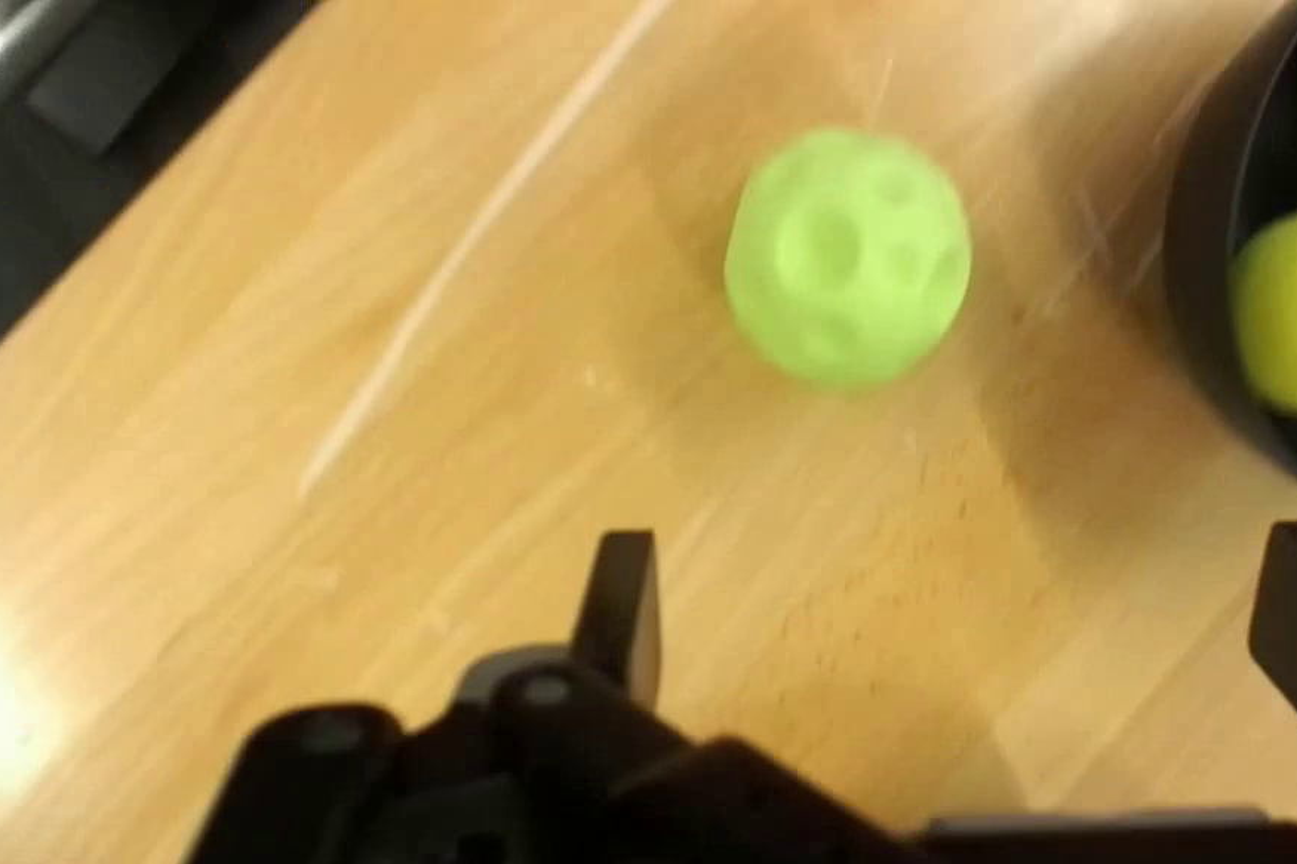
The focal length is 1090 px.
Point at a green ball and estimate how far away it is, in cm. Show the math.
Position in the image: (847, 257)
Opposite edges: (821, 382), (878, 137)
Size in the image = √((878 - 821)² + (382 - 137)²) = 252 px
Actual size ≈ 5.8 cm
Distance = focal length × actual size / size in the image = 1090 × 5.8 / 252 = 25.1 cm
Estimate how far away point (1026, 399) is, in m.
0.343
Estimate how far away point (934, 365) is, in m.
0.333
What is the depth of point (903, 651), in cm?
34.3
